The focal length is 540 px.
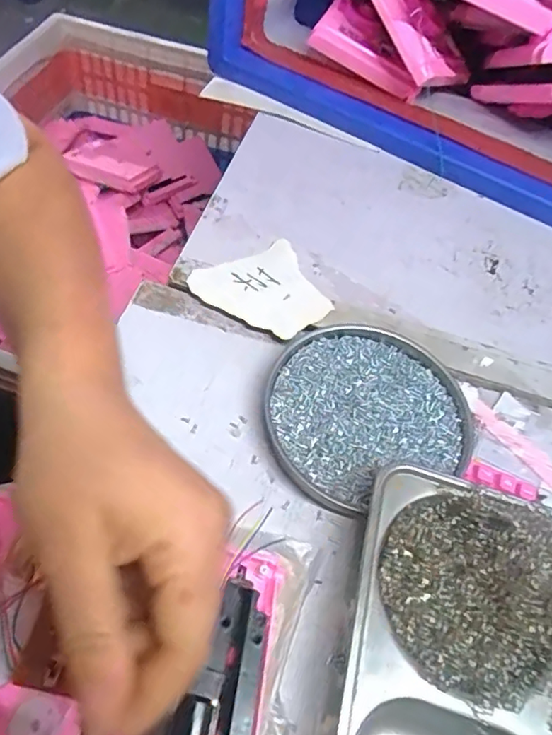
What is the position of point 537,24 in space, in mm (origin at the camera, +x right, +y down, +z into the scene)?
(235, -311, 493)

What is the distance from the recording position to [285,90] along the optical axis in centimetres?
57.9

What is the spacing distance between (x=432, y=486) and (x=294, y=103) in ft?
1.454

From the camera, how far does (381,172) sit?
1.792 ft

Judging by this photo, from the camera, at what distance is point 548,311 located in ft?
1.542

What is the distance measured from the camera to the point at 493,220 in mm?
524

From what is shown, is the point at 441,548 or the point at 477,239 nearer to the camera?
the point at 441,548

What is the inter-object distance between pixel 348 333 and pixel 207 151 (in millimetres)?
977

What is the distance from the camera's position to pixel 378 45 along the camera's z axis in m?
0.584

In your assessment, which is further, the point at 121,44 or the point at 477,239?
the point at 121,44

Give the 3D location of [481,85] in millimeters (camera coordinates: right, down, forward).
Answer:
(219, -303, 585)

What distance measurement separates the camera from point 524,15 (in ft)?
1.607

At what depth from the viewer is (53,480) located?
19.4 centimetres

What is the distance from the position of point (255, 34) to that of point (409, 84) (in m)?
0.189

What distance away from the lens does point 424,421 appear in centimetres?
38.6

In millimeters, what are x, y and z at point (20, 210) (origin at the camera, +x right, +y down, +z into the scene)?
(-147, -91, 298)

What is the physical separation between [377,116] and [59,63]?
3.267ft

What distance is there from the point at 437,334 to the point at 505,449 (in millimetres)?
98

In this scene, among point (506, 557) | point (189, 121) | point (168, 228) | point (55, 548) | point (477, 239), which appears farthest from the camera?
point (189, 121)

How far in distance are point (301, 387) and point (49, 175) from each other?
0.218 meters

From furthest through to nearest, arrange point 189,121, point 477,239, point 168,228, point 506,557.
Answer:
point 189,121 → point 168,228 → point 477,239 → point 506,557

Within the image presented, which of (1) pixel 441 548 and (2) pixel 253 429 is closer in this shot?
(1) pixel 441 548

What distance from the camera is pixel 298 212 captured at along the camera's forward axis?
0.500 meters
